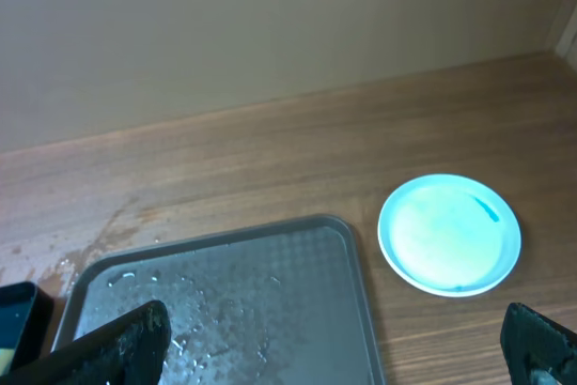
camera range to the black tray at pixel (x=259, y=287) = 474 millimetres
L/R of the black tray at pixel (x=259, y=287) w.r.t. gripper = left
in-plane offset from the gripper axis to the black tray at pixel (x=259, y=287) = 107 millimetres to the left / 245 millimetres down
